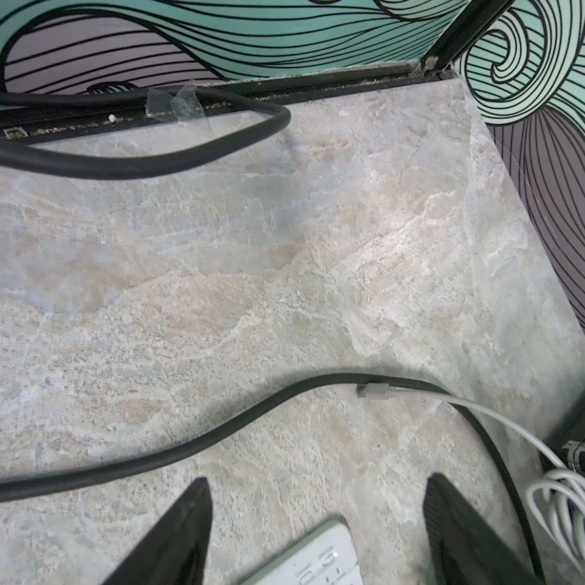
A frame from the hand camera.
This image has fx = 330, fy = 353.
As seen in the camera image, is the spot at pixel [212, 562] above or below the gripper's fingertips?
Below
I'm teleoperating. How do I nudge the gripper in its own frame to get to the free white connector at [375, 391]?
Right by 0.043 m, down by 0.083 m, forward by 0.130 m
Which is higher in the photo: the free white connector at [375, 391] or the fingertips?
The free white connector at [375, 391]
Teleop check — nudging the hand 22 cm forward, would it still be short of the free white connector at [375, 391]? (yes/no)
No
